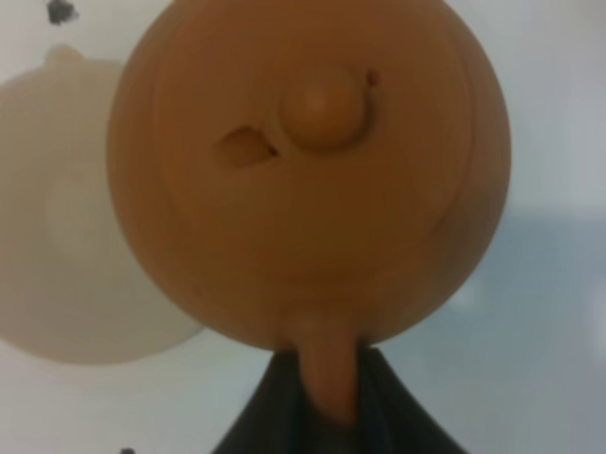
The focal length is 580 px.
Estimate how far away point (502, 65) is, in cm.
24.5
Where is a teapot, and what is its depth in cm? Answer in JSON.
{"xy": [312, 170], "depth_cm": 12.2}
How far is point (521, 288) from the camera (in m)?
0.25
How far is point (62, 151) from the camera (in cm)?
21.2
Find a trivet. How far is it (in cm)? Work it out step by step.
Location: (57, 236)
Endpoints: (23, 74), (110, 363)
Apparent size = √((110 − 23)² + (363 − 74)²) = 302 px
Actual size ≈ 11.0 cm
Depth = focal length × actual size ÷ apparent size = 580 × 11.0 ÷ 302 = 21.1 cm
